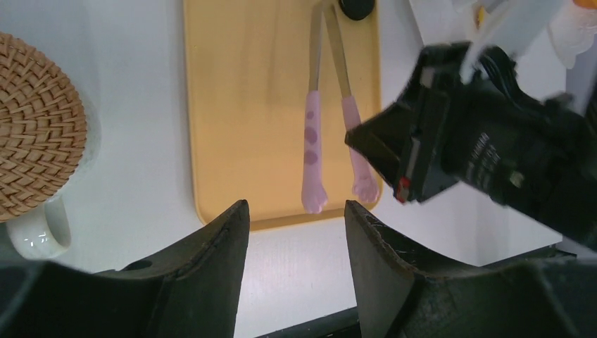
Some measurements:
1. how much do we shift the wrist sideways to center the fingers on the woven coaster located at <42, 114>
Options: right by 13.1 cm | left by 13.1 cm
left by 13.1 cm
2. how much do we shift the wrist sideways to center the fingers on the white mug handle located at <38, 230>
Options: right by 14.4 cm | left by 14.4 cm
left by 14.4 cm
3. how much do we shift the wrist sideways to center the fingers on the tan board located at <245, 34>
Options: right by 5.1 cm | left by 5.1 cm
left by 5.1 cm
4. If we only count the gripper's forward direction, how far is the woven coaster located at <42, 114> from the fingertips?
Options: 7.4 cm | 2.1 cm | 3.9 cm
3.9 cm
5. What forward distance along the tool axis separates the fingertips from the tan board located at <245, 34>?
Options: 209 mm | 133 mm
209 mm
